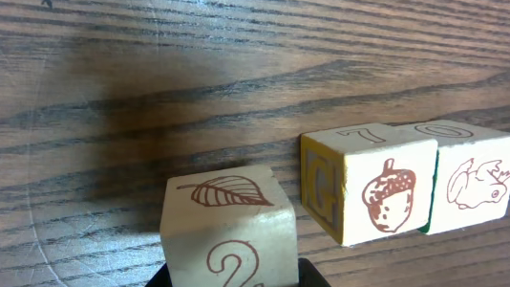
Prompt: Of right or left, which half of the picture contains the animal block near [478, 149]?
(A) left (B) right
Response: (B)

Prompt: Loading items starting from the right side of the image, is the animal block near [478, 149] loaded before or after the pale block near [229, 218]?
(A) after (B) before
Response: (B)

